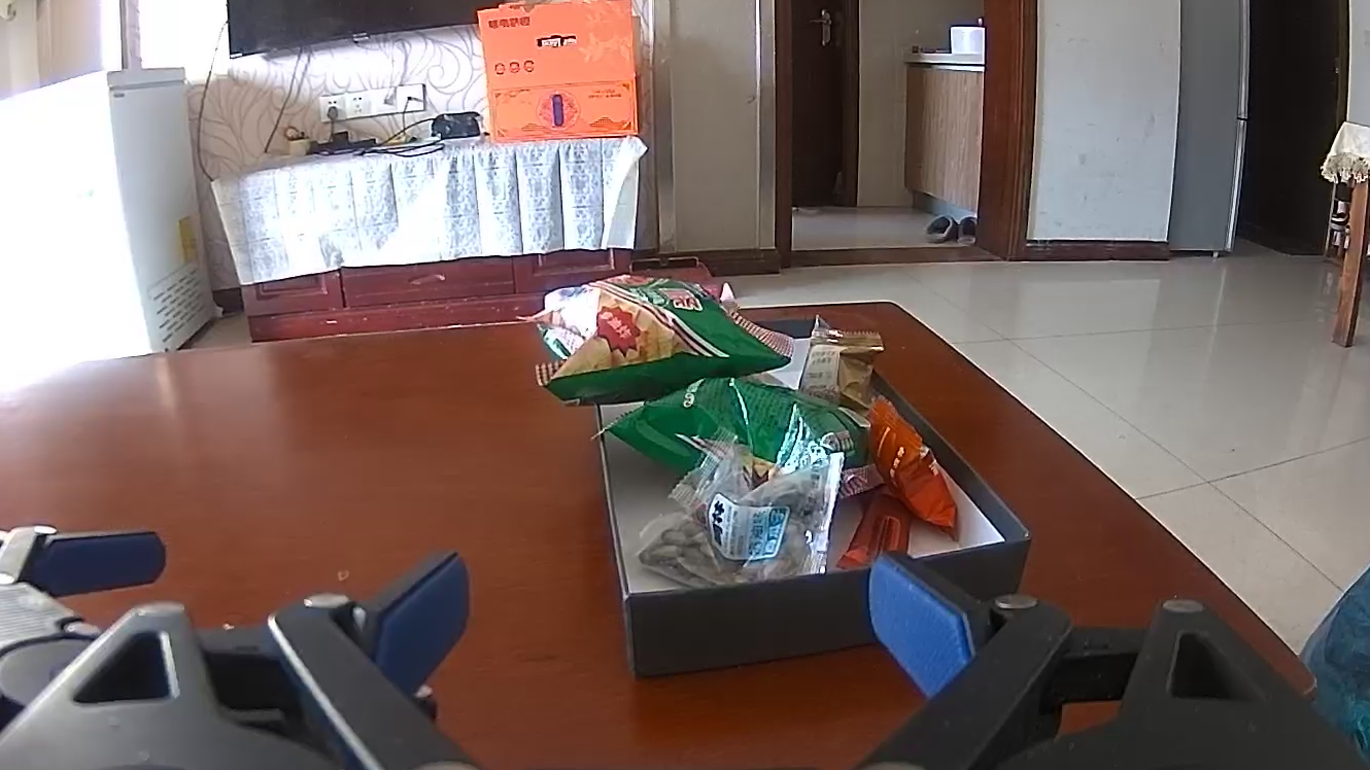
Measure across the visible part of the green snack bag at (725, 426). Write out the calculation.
Real size ≈ 13.3 cm
Edges: (616, 421), (867, 434)
Size in pixels = √((867 - 616)² + (434 - 421)²) = 251 px
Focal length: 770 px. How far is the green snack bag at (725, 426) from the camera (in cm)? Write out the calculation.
Depth = focal length × real size / size in pixels = 770 × 13.3 / 251 = 40.8 cm
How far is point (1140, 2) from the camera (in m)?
2.46
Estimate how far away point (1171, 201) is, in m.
2.84
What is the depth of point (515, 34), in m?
1.83
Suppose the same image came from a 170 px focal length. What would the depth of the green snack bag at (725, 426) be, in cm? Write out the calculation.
Depth = focal length × real size / size in pixels = 170 × 13.3 / 251 = 9.0 cm
